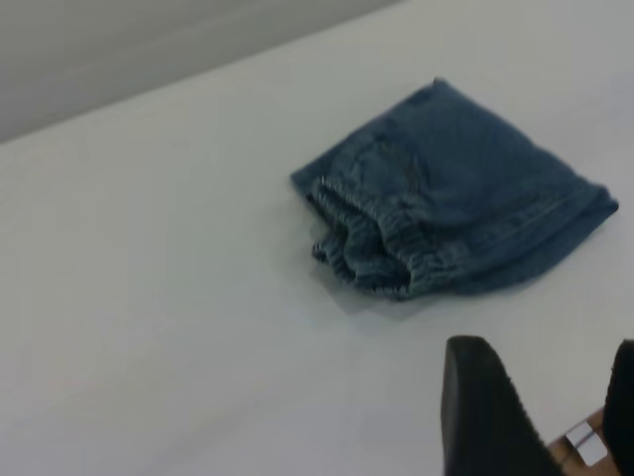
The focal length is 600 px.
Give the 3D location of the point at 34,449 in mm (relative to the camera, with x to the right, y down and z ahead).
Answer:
(-237, 168, 502)

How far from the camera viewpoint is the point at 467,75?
30.48 inches

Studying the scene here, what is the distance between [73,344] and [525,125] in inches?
21.55

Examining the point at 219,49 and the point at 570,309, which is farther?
the point at 219,49

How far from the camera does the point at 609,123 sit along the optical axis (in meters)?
0.729

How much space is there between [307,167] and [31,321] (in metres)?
0.315

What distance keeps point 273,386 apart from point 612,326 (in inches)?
12.62

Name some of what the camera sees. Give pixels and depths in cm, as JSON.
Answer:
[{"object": "pants", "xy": [455, 188], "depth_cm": 60.7}]

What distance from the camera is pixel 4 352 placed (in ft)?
1.806

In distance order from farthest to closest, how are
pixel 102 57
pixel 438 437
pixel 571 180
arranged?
1. pixel 102 57
2. pixel 571 180
3. pixel 438 437

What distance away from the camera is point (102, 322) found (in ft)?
1.868

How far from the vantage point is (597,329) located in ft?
1.878

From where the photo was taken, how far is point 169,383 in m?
0.536

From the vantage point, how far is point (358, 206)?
55.8cm

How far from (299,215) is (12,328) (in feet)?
0.963

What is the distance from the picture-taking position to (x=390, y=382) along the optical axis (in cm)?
53.8

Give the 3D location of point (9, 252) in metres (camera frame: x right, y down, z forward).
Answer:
(-0.314, 0.007, 0.613)

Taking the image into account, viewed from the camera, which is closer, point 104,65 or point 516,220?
point 516,220
